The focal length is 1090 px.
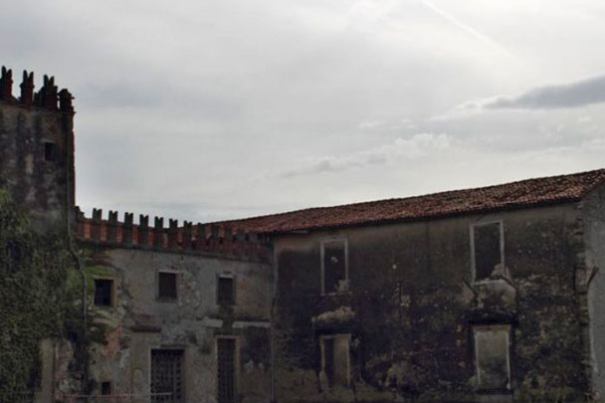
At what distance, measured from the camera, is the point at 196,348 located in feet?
106

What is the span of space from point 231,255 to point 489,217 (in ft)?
27.0

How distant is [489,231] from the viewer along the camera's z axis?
30.4 meters

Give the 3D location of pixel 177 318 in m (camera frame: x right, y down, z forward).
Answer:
(-3.65, 3.43, 31.95)

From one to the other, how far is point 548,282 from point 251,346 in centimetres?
974

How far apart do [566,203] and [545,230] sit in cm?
93

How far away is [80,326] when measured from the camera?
29161 millimetres

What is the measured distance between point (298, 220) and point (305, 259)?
1816mm

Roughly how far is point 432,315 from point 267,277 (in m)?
6.23

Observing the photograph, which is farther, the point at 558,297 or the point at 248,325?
the point at 248,325

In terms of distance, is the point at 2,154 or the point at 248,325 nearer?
the point at 2,154

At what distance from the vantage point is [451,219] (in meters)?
31.1

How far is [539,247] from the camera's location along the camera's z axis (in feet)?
96.5

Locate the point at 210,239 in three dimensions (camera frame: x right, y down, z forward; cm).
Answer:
(-281, 116, 3341)

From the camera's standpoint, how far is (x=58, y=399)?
1111 inches

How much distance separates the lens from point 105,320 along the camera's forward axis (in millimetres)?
29902

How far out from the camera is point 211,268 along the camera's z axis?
33271mm

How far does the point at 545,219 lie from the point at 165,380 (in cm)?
1162

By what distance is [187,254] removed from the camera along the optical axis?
32.7 metres

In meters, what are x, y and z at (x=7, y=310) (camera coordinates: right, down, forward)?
(-7.44, 2.76, 27.40)
